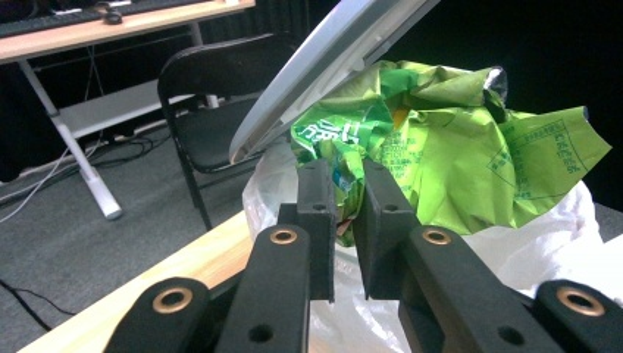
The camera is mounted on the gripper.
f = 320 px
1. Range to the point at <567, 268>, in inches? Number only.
6.4
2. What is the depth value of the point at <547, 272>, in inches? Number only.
6.6
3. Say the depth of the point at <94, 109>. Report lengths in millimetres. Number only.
1534
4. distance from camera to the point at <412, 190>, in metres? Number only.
0.128
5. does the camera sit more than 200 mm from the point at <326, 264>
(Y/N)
N
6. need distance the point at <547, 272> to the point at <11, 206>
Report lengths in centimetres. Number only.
208.5
